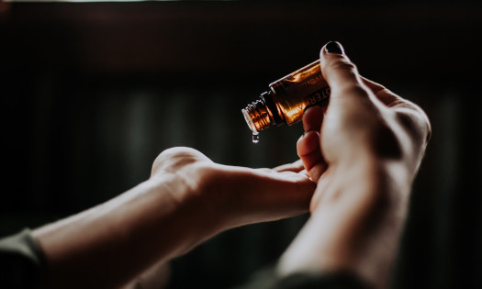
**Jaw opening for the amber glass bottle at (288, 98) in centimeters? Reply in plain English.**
My estimate is 2.7 cm.

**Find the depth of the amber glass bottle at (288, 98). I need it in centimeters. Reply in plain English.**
About 31.8 cm from the camera.

